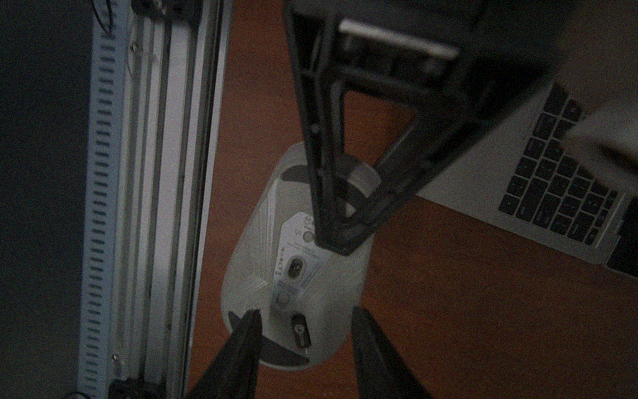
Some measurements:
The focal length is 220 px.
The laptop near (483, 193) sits 0.24 metres from the gripper's fingertips.
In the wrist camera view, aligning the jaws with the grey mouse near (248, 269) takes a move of 0.03 metres left and 0.02 metres up.
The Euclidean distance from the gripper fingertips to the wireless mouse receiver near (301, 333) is 0.01 metres.
